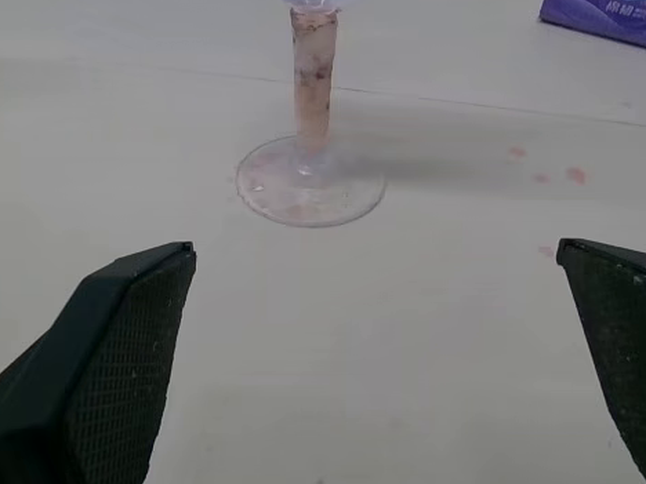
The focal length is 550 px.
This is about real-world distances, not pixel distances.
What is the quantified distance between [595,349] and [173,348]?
0.231 feet

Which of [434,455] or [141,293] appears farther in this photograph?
[434,455]

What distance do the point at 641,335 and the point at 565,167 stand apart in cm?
20.6

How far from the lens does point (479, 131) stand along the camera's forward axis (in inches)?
11.24

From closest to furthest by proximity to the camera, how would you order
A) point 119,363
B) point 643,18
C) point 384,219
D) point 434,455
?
point 119,363
point 434,455
point 384,219
point 643,18

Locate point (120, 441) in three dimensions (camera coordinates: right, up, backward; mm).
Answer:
(-25, -25, -70)

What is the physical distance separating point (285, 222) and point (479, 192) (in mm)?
91

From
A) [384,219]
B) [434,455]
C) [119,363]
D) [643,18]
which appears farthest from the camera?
[643,18]

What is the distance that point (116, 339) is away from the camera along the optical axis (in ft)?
0.227

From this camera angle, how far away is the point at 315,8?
0.645 feet

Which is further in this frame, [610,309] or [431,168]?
[431,168]

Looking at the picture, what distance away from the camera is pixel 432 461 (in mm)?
140

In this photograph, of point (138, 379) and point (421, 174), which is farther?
point (421, 174)

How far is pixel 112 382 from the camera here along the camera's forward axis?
68 millimetres

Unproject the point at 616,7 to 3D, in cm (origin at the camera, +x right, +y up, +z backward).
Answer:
(21.6, 17.3, -38.7)

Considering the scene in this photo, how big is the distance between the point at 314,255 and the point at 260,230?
0.026 metres

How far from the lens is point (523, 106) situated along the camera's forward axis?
1.017 feet

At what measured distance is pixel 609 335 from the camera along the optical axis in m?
0.088

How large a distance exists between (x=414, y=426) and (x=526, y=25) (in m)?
0.363

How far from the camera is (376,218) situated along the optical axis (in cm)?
22.9

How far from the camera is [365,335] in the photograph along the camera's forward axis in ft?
0.594

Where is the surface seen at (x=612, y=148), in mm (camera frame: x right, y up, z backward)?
(152, 49, -281)
